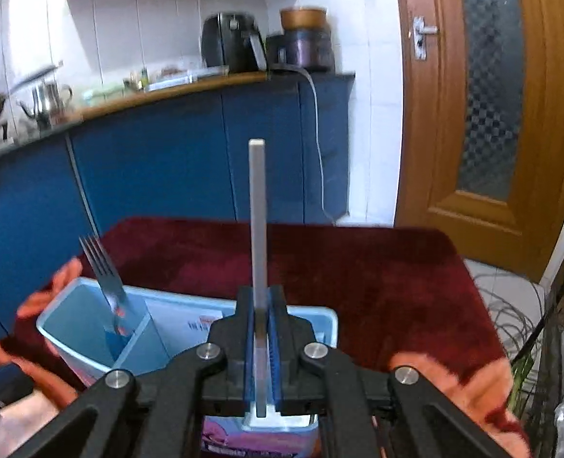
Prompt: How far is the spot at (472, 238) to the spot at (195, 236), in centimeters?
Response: 122.8 centimeters

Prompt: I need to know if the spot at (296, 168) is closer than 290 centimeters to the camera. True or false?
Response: True

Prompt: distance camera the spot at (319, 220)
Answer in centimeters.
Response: 145.7 centimeters

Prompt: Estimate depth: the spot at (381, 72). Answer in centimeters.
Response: 116.7 centimeters

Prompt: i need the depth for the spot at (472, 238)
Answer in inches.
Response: 45.1 inches

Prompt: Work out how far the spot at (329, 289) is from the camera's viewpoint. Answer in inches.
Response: 12.7 inches

